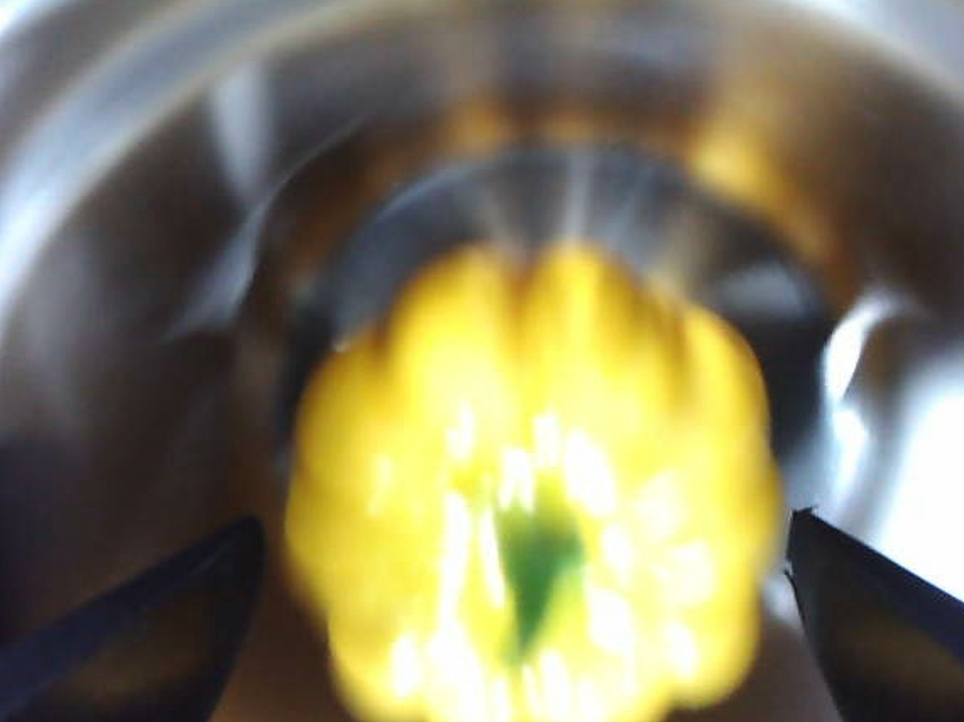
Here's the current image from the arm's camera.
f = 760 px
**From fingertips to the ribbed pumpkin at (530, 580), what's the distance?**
2.3 cm

